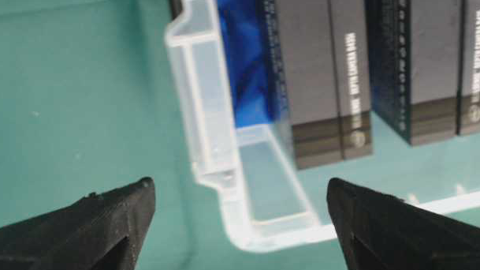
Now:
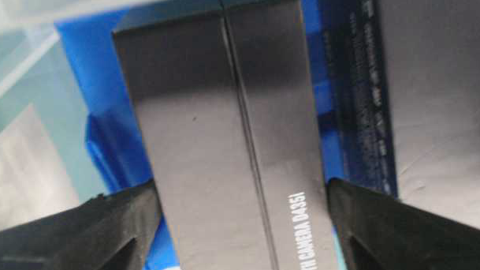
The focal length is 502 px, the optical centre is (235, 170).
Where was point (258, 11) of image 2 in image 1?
out of view
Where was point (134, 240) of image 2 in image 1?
on the gripper
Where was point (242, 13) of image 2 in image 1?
out of view
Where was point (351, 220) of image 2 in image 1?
on the gripper
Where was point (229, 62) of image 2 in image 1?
out of view
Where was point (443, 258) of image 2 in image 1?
on the gripper
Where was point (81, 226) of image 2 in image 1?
on the gripper
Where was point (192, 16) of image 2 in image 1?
out of view
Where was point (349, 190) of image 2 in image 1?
on the gripper
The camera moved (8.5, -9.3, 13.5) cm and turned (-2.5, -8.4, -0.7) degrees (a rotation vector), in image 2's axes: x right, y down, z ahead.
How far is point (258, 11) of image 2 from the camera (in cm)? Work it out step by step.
Same point in image 1: out of view, so can't triangulate
Depth ~ 12.5 cm
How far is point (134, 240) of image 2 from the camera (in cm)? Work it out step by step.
Same point in image 1: it moves with the camera, so can't triangulate
Depth ~ 14.5 cm
